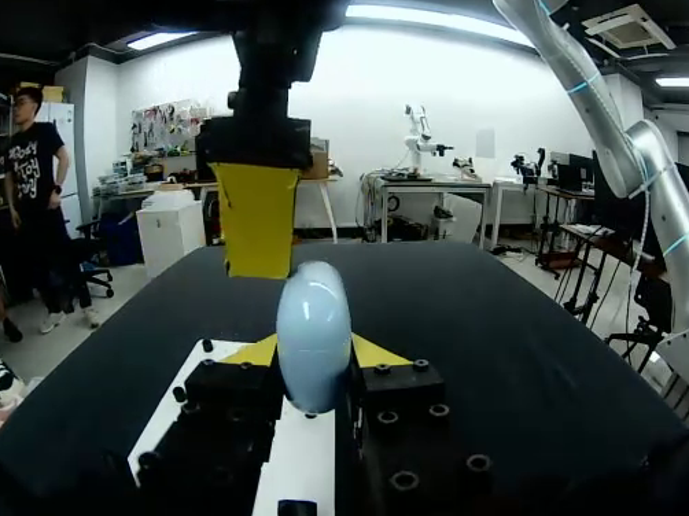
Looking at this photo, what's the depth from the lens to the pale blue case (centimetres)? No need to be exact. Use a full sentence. The pale blue case is at a depth of 9 cm.
